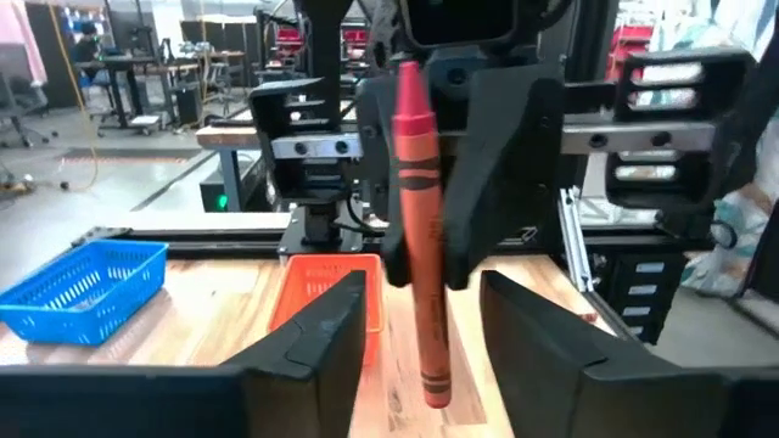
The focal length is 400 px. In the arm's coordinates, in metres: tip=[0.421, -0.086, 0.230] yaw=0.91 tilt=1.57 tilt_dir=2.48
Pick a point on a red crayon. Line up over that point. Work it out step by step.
Red crayon: at (416, 231)
Where the gripper would land: (428, 290)
Error right in the image ≈ -0.004 m
Error up in the image ≈ -0.011 m (as if seen from straight overhead; perspective puts the point's pixel above the landing spot)
Image right, in the arm's axes = (cos(yaw), sin(yaw)) = (cos(0.91), sin(0.91)) = (0.614, 0.790)
Image up, in the arm's axes = (-sin(yaw), cos(yaw)) = (-0.790, 0.614)
Move = error right · image right + error up · image up = -0.004 · (0.614, 0.790) + (-0.011) · (-0.790, 0.614) = (0.006, -0.010) m
Goal = tip + move = (0.421, -0.086) + (0.006, -0.010) = (0.427, -0.096) m
Length of the move = √(0.006² + (-0.010)²) = 0.012 m
Lined up already (within 0.02 m)? 0.012 < 0.02, so yes
